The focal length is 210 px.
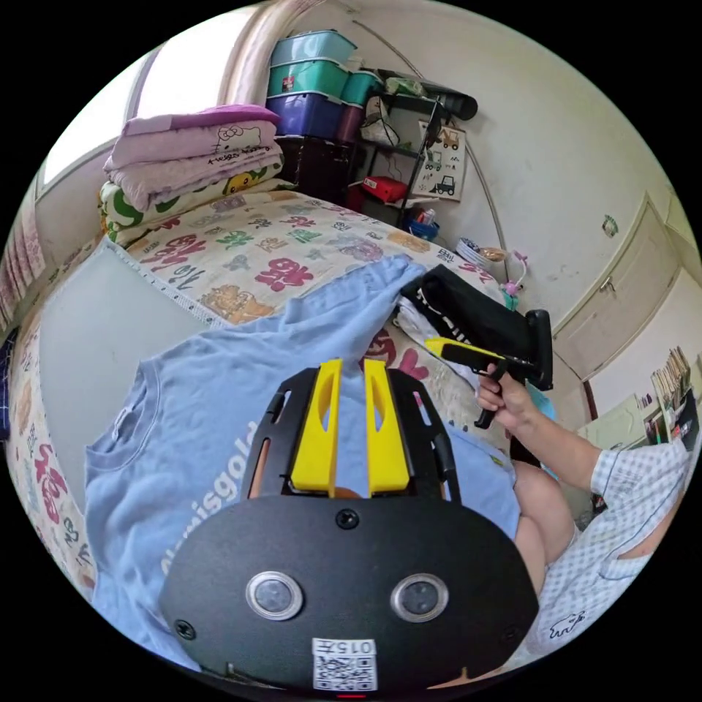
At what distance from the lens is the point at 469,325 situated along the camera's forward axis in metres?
0.411

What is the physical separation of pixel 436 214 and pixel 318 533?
216.0 cm

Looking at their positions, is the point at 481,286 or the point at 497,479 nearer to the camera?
the point at 497,479

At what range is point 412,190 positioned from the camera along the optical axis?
52.04 inches

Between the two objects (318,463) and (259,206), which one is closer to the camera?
(318,463)

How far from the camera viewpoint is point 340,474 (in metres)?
0.256

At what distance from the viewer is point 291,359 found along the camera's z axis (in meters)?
0.345

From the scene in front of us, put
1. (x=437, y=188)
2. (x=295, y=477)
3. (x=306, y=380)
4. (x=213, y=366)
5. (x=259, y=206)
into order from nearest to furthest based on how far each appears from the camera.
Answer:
(x=295, y=477) < (x=306, y=380) < (x=213, y=366) < (x=259, y=206) < (x=437, y=188)

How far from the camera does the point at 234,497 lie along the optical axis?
0.205m

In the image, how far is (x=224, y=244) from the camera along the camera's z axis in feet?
1.692

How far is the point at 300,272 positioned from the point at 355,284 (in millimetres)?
152

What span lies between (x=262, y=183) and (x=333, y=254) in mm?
806

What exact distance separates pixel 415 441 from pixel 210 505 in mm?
292

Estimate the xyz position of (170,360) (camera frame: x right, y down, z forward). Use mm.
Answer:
(-318, 5, 274)

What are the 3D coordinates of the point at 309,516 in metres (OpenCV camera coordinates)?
(-0.012, 0.044, 0.046)

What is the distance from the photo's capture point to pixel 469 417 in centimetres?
39.4

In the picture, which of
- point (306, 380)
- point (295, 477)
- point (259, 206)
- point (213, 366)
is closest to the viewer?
point (295, 477)

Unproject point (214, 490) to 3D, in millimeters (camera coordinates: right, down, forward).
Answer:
(-184, 176, 202)

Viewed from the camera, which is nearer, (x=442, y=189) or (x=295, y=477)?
(x=295, y=477)

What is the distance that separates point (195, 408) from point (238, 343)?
0.134m

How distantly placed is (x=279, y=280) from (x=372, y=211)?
1.483 metres

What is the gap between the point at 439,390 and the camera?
1.366ft

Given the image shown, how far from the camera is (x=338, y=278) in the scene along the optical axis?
1.753ft
